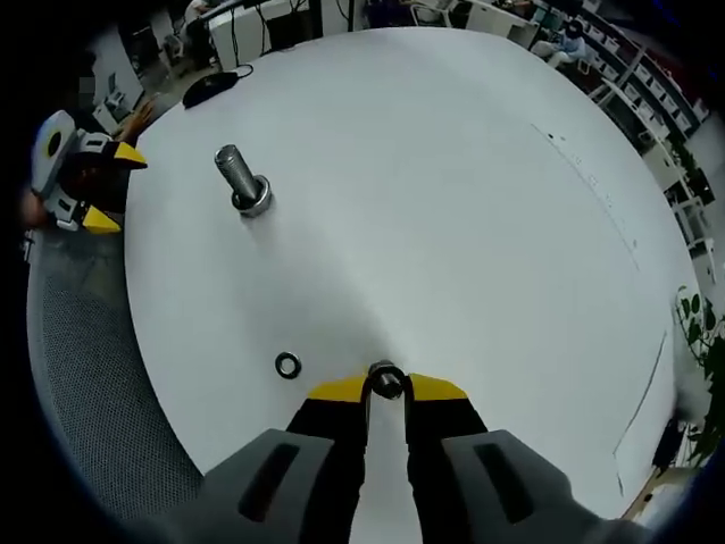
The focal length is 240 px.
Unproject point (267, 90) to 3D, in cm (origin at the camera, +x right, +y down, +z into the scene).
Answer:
(-14.6, -26.8, 26.0)

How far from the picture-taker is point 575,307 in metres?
0.163

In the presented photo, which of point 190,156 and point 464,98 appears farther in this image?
point 464,98

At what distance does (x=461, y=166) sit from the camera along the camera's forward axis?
206mm

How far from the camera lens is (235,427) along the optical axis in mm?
139

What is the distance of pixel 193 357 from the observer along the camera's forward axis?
0.155 meters

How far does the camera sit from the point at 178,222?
19.3cm

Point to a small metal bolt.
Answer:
[388, 379]

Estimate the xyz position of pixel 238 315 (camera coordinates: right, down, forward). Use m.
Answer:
(-0.096, 0.033, 0.166)

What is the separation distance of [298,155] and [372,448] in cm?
26.0

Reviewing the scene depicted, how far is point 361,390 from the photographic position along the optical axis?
0.291 ft

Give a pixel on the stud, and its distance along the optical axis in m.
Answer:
[241, 182], 0.156 m

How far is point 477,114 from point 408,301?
265 mm

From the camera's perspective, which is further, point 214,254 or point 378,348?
point 214,254

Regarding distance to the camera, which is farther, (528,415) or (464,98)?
(464,98)

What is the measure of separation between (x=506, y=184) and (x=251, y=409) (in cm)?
30.4

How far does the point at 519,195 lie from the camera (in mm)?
197

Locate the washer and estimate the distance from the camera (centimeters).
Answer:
[288,365], 15.5 centimeters

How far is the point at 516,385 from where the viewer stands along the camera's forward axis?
0.479 ft

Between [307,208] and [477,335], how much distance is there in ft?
0.552
